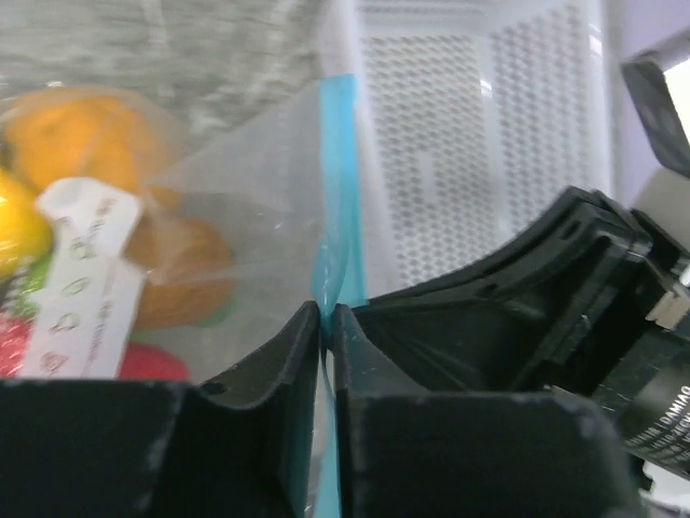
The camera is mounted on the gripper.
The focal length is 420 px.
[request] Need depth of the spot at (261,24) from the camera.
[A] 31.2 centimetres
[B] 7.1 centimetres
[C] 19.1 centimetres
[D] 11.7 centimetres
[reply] [A] 31.2 centimetres
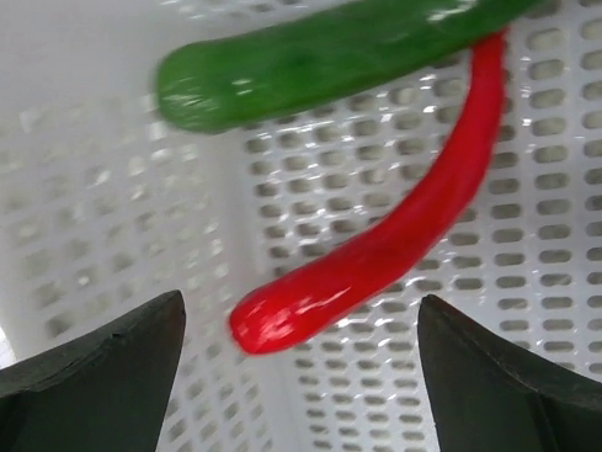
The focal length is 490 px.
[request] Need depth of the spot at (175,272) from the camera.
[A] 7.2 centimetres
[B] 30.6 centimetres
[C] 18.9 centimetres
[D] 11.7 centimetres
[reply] [C] 18.9 centimetres
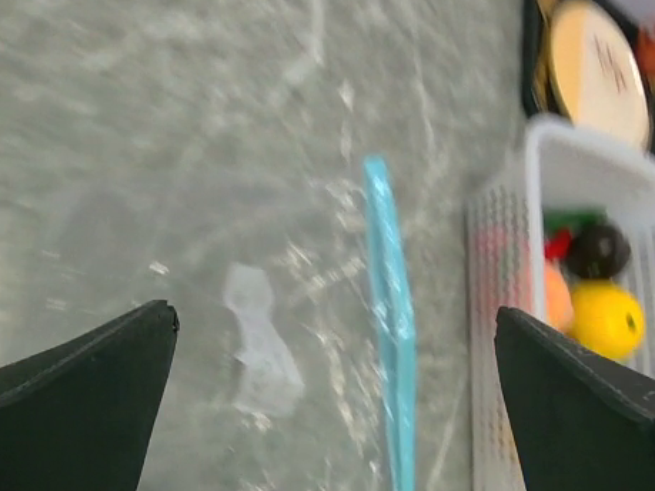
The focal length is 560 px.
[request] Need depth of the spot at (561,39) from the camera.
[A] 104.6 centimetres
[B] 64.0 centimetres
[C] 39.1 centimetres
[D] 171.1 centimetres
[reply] [B] 64.0 centimetres
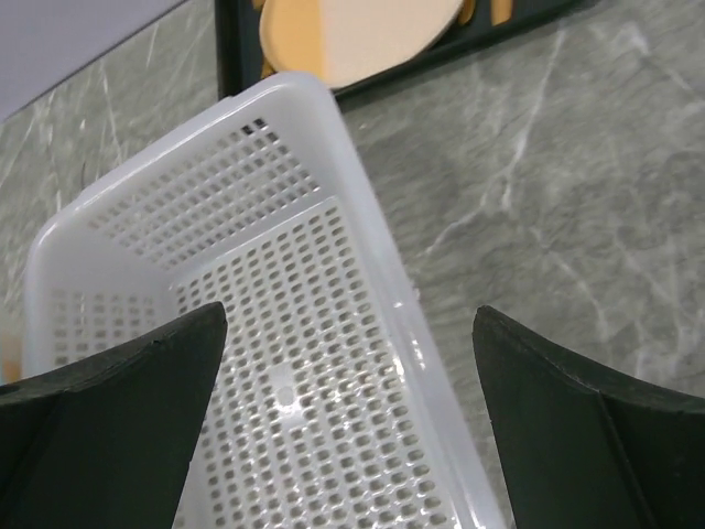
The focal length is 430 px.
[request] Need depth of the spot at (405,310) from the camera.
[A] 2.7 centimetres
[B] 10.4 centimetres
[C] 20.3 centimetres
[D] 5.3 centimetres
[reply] [C] 20.3 centimetres
